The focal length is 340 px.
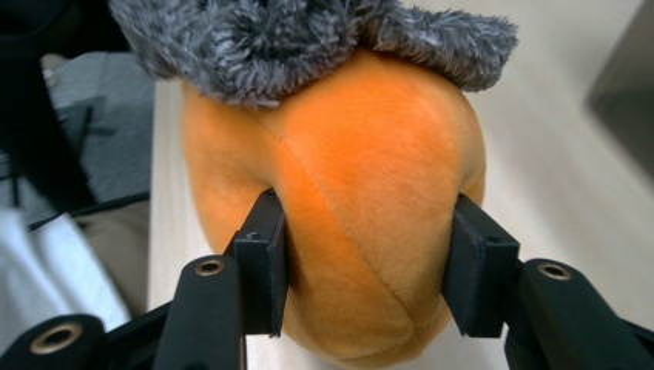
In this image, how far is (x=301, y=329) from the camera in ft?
0.288

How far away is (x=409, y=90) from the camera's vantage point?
0.265 feet

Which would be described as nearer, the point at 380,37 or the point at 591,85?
the point at 380,37

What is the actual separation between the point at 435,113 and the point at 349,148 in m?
0.023

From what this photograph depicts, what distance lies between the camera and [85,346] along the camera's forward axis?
0.051 metres

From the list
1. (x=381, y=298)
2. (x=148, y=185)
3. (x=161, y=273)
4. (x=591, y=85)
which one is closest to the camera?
(x=381, y=298)

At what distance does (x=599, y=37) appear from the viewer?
0.330 metres

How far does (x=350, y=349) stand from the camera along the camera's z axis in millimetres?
83

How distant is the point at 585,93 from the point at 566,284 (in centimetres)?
29.6

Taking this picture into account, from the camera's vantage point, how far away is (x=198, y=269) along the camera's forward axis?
0.067 meters

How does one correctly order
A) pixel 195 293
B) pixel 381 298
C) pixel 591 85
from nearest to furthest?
pixel 195 293, pixel 381 298, pixel 591 85

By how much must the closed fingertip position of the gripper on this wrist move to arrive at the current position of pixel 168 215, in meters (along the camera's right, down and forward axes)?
(-0.113, 0.014, 0.108)

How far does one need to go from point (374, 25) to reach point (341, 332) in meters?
0.074

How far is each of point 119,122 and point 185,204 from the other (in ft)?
4.157

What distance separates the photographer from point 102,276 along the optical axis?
26.5 cm

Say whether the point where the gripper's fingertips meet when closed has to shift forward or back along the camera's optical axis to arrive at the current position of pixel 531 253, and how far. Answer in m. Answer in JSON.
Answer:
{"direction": "forward", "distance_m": 0.087}

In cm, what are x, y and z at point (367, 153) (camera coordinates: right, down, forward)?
(0.9, -0.7, 7.6)

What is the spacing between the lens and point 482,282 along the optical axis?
0.071 m

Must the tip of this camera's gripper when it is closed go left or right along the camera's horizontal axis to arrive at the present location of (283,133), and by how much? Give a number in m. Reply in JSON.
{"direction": "left", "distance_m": 0.019}

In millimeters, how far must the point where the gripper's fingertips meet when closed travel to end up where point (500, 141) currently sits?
190

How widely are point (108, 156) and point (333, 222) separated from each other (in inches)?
52.43

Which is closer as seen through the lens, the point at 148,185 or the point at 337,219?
the point at 337,219

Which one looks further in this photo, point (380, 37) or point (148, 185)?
point (148, 185)

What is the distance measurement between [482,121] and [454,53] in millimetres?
206

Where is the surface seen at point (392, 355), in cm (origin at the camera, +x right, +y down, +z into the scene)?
(1.7, 4.4, 8.6)

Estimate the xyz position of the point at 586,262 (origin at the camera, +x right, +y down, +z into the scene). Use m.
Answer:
(0.152, 0.046, 0.195)

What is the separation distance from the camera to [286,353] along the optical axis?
17.1 centimetres
